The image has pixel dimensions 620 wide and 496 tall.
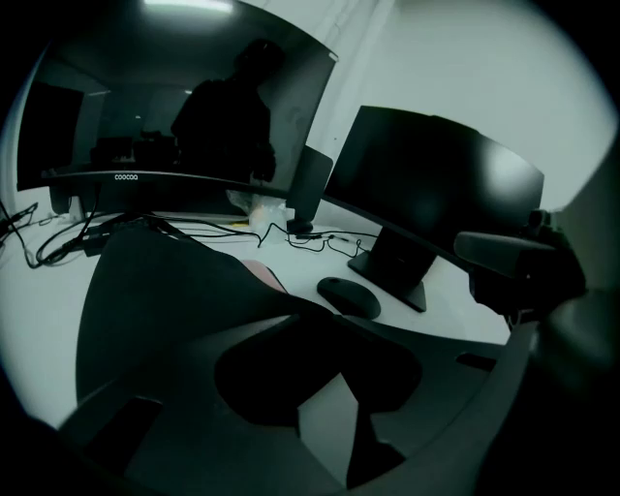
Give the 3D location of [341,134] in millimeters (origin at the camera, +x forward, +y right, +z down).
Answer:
(462, 107, -423)

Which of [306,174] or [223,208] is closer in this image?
[223,208]

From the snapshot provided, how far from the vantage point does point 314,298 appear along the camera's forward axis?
0.709 feet

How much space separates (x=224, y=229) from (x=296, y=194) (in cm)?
24.8

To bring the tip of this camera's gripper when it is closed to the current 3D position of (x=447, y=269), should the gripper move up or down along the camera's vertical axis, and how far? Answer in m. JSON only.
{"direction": "down", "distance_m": 0.033}

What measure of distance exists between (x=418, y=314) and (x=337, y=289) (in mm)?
202

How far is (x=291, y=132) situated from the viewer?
0.784 ft

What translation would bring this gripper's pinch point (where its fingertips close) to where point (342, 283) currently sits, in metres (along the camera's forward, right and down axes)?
(0.126, 0.041, 0.007)

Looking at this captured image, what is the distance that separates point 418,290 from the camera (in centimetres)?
33.2

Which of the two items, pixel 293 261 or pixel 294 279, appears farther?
pixel 293 261

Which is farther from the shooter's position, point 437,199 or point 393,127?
point 393,127

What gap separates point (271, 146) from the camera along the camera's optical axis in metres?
0.24

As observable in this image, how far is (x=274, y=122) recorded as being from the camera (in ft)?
0.70

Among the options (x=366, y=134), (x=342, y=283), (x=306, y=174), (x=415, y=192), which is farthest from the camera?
(x=306, y=174)

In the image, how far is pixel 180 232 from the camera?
212mm

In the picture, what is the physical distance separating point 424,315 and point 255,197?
1.513 ft

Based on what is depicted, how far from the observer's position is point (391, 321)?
0.22 metres

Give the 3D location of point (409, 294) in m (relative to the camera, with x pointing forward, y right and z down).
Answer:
(0.297, 0.225, 0.112)

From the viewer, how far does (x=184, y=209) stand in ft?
0.90

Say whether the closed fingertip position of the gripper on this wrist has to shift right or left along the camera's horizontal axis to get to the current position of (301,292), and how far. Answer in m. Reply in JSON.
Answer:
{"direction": "left", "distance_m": 0.025}

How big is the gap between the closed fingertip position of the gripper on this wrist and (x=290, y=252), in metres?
0.23

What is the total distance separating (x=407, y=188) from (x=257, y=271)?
36.1 cm

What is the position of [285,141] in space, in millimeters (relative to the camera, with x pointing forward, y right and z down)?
(245, -53, -204)

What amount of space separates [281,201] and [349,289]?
0.772 ft

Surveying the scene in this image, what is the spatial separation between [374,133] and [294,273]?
0.41m

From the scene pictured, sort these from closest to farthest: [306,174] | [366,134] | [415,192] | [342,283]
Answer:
[342,283] → [415,192] → [366,134] → [306,174]

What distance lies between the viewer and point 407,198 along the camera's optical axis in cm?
29.4
